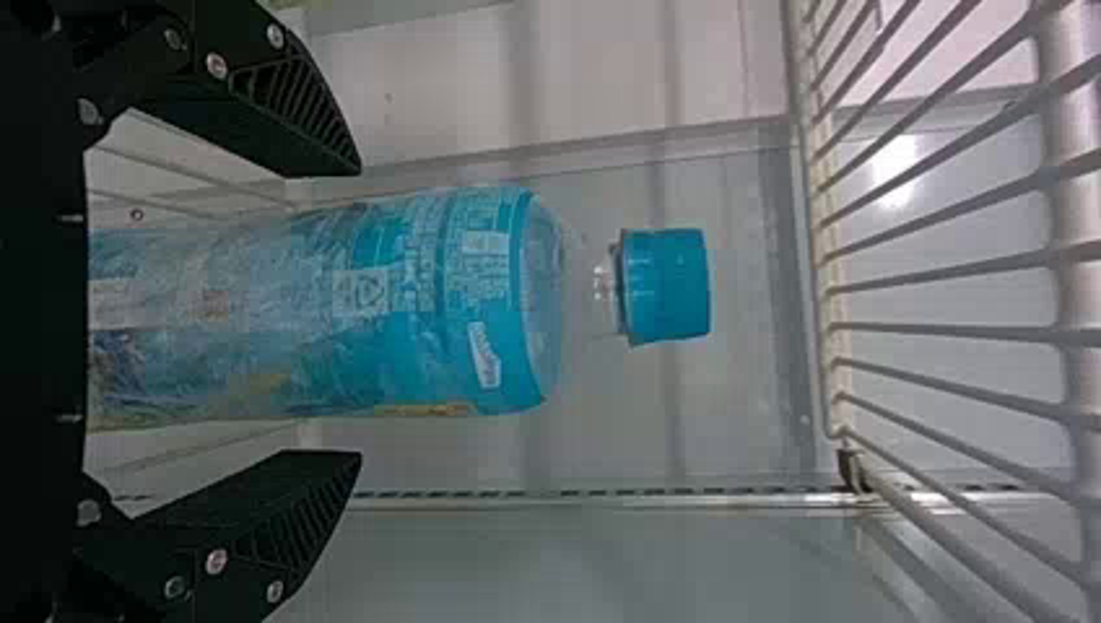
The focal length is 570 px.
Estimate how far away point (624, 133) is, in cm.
30.4
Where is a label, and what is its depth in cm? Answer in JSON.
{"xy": [362, 286], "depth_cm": 13.6}
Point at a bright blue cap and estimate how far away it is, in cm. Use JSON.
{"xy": [663, 255], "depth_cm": 13.7}
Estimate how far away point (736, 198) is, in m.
0.299
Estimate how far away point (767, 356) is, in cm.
29.5
